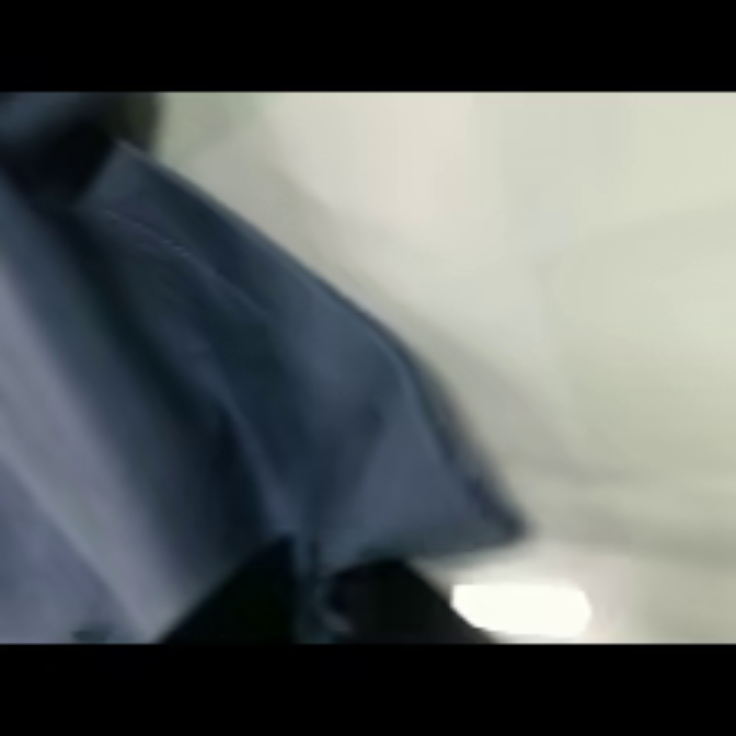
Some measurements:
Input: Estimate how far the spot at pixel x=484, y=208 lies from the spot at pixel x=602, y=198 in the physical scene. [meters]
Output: ~0.019 m
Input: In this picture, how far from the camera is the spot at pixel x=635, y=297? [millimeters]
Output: The depth is 113 mm.
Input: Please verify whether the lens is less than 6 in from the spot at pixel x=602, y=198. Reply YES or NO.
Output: YES
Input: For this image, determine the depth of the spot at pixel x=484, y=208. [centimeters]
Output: Roughly 12.1 cm from the viewpoint.
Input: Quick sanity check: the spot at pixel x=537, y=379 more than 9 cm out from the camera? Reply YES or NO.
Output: YES
